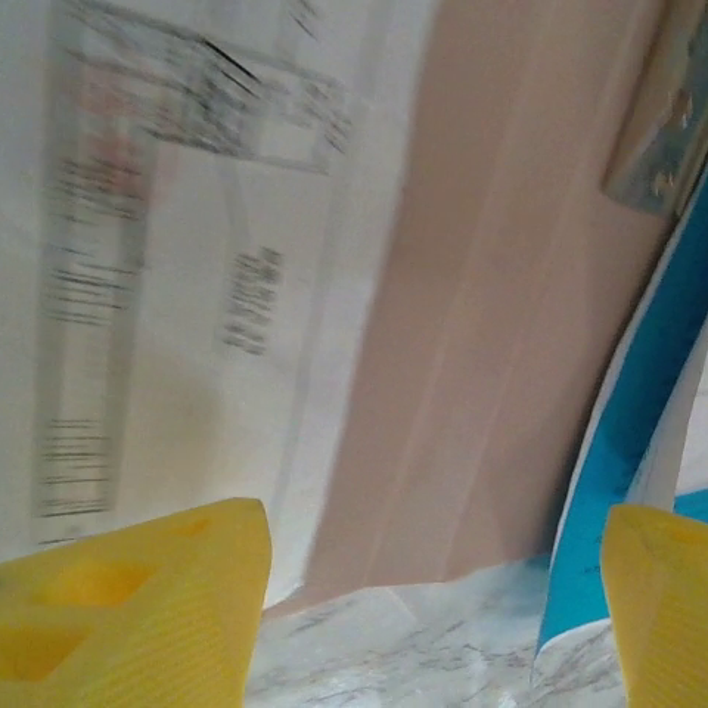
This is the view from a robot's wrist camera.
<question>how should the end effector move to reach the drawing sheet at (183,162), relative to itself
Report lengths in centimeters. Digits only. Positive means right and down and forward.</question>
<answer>-3.5, -5.6, 1.3</answer>
